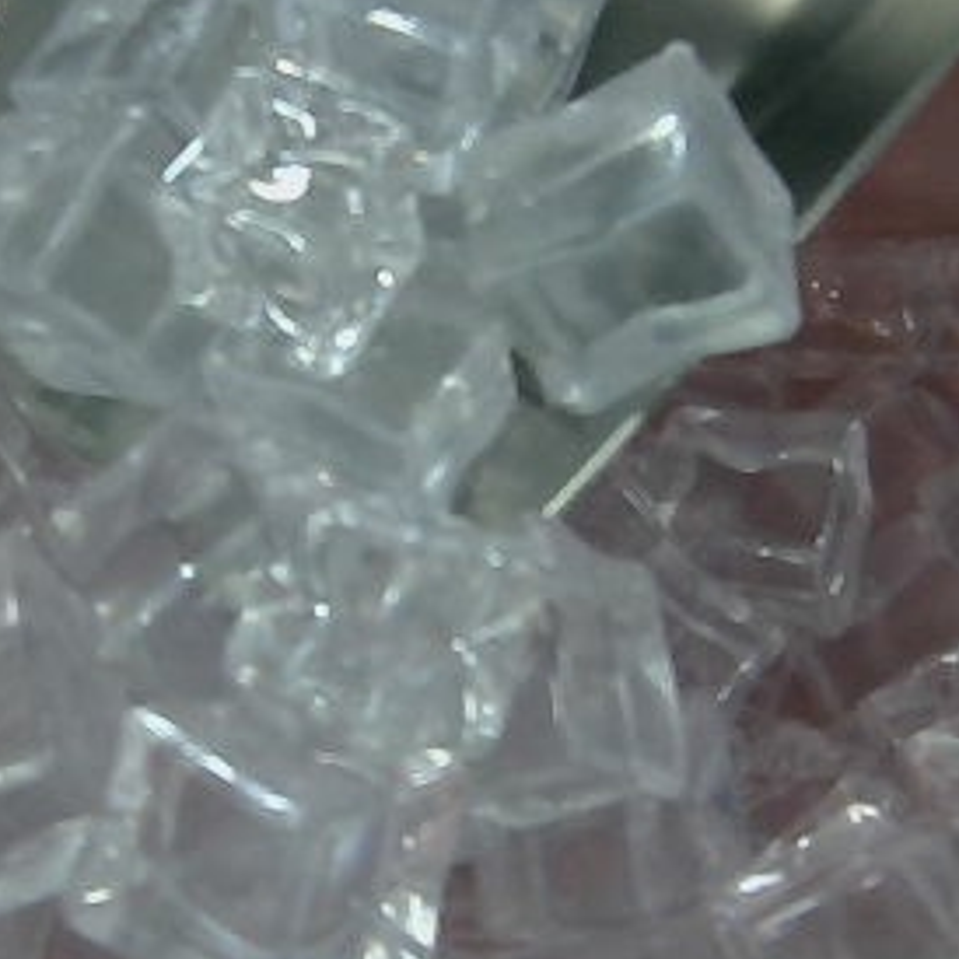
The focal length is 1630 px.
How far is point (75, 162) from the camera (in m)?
0.153
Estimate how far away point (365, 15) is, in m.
0.163
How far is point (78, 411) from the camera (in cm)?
15.1
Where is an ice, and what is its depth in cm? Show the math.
Location: (631, 222)
Edge pixels: (565, 109), (692, 363)
Size in pixels = sqrt((692 - 565)^2 + (363 - 109)^2) = 284 px
Real size ≈ 2.8 cm
Distance = focal length * real size / size in pixels = 1630 * 2.8 / 284 = 16.1 cm
